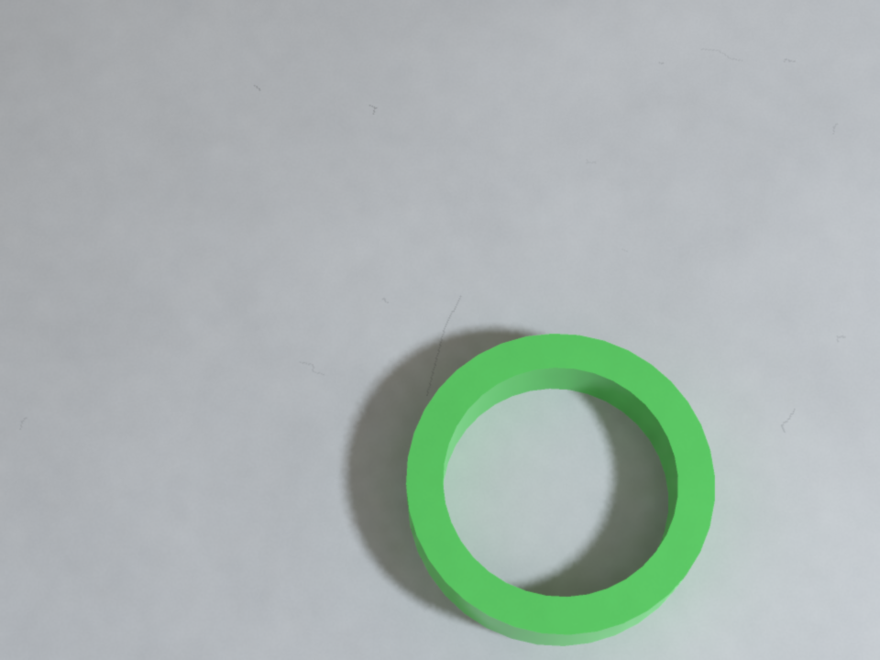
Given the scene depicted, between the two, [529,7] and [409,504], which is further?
[529,7]

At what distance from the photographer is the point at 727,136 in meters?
0.616

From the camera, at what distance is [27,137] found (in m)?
0.615

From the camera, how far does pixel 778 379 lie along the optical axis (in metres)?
0.587

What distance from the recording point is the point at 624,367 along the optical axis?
56.3 centimetres

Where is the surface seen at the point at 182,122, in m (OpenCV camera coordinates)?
(-0.093, -0.075, 0.617)

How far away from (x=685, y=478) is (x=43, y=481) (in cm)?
21.4

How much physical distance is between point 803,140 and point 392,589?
0.721 ft

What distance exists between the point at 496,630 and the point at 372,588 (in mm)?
43

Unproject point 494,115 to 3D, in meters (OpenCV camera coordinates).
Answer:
(0.020, -0.078, 0.619)

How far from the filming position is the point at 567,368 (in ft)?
1.845

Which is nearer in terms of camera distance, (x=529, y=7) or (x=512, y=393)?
(x=512, y=393)

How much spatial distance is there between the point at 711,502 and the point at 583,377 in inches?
2.35

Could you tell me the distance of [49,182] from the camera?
60.9 centimetres

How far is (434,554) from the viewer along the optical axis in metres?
0.542

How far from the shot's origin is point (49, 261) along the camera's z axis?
59.9cm

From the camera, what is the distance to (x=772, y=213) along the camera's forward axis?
60.7 cm

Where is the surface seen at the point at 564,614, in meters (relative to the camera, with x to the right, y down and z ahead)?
(0.039, 0.090, 0.536)

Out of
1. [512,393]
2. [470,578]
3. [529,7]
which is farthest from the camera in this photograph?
[529,7]

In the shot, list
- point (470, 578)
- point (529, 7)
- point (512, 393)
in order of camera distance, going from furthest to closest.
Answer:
point (529, 7), point (512, 393), point (470, 578)

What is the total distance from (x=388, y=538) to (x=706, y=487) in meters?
0.106

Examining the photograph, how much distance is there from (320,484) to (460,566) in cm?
6.2
